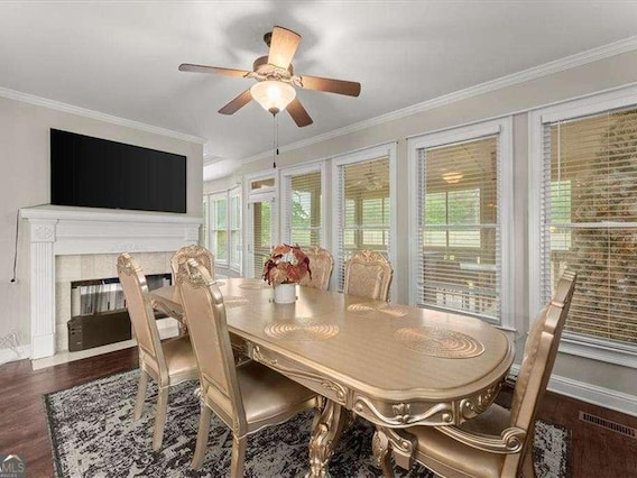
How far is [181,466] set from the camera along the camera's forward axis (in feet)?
5.73

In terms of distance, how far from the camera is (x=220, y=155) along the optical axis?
5.51 m

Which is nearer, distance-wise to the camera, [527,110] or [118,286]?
[527,110]

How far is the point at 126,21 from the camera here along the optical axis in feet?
6.80

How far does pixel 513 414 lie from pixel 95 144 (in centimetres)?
440

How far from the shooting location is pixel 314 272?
121 inches

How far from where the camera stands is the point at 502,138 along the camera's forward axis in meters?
2.93

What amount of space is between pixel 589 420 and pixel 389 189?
257cm

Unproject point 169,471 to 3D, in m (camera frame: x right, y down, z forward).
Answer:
(-0.78, 1.23, 1.71)

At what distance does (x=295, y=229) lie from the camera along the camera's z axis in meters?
5.01

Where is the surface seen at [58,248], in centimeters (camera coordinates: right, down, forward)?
(-273, 10, 338)

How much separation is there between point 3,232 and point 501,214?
467 cm

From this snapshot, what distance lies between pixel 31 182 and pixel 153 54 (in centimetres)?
202

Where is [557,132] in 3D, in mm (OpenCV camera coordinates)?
(1951, -865, 2700)

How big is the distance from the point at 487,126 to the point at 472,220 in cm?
87

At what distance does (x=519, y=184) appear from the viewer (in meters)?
2.85

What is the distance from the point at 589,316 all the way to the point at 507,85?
6.65 ft

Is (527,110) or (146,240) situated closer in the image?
(527,110)

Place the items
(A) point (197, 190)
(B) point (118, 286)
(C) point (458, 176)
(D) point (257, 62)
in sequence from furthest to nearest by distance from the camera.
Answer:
(A) point (197, 190)
(B) point (118, 286)
(C) point (458, 176)
(D) point (257, 62)

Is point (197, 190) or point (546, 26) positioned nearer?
point (546, 26)

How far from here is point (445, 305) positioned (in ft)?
11.0

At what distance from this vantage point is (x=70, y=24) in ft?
6.86

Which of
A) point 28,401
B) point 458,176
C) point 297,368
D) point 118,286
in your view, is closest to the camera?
point 297,368
